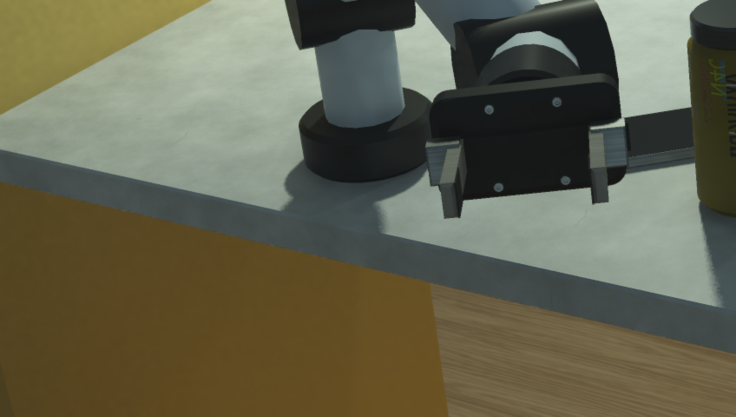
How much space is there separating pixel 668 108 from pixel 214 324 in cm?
59.2

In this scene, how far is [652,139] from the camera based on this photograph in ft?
4.305

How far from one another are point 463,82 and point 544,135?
0.179m

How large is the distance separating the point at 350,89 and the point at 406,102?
57 mm

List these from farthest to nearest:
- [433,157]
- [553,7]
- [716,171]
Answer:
[716,171] > [553,7] > [433,157]

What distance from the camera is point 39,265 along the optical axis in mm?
1608

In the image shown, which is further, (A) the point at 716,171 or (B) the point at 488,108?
(A) the point at 716,171

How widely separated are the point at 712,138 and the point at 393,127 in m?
0.241

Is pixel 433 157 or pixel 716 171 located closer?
pixel 433 157

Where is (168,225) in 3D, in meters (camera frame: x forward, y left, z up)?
(1.729, 0.182, -0.015)

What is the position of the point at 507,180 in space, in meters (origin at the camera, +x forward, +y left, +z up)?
(0.962, -0.071, 0.014)

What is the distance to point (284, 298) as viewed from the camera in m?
1.882

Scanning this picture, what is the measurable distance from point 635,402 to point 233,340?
2.645ft

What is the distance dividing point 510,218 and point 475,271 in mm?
54

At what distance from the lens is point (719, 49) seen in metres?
1.161

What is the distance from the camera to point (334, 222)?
4.210 feet

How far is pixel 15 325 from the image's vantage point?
1.597 meters

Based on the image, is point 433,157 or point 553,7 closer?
point 433,157

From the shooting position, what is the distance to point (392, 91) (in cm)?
133.3

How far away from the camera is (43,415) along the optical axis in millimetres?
1642

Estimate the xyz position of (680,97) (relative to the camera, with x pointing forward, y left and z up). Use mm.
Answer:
(1388, -229, 81)

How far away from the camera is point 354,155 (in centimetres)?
132.0

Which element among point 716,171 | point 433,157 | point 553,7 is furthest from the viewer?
point 716,171
